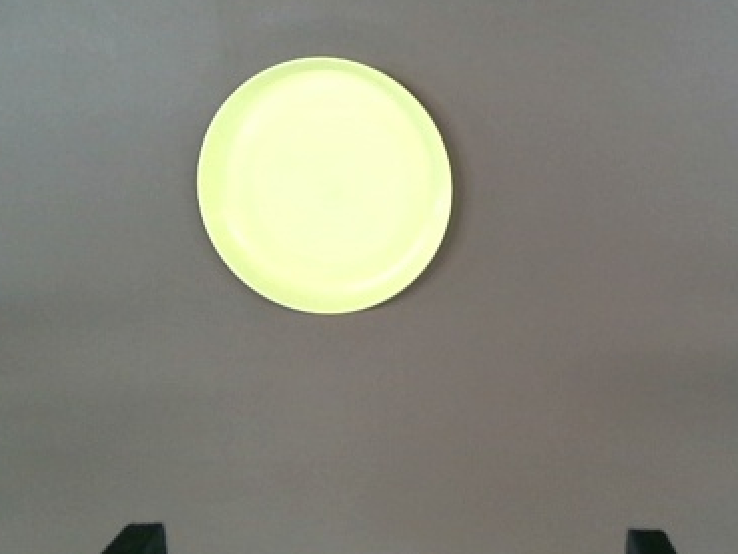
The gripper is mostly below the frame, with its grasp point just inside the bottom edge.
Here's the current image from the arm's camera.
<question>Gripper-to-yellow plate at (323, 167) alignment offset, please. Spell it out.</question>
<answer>left: eight centimetres, up: eight centimetres</answer>
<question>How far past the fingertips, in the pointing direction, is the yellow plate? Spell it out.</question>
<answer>forty-two centimetres</answer>
